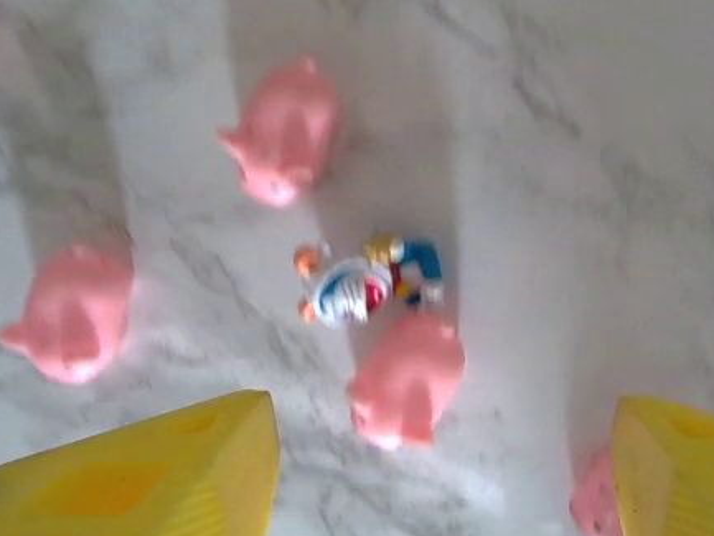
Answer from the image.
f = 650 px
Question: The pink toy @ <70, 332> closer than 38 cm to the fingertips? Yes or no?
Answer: Yes.

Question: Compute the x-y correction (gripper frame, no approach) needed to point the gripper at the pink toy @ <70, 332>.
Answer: Left 12.3 cm, then down 6.2 cm.

